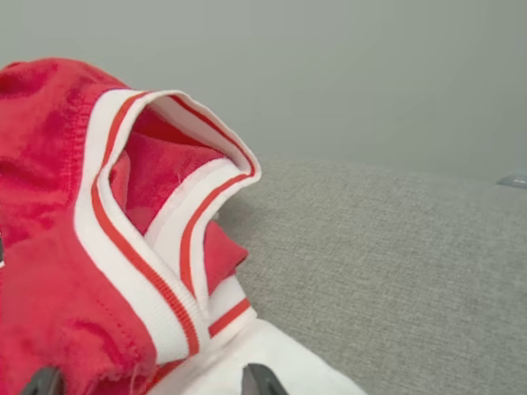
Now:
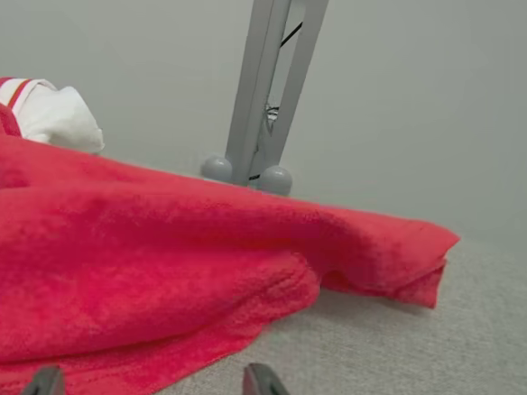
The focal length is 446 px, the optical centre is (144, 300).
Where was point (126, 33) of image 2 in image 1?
[418, 50]
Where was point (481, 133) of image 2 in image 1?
out of view
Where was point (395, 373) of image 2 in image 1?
out of view
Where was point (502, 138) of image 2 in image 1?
out of view
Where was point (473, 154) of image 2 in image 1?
out of view
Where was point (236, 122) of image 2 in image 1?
out of view
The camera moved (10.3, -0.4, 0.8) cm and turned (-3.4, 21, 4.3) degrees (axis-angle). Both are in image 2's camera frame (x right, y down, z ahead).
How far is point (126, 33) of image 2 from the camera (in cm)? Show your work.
In image 1: (418, 50)
Lens distortion: too large to triangulate
Estimated depth ≈ 48.2 cm
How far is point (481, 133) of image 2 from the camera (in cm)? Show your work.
In image 1: out of view, so can't triangulate
Estimated depth ≈ 44.4 cm
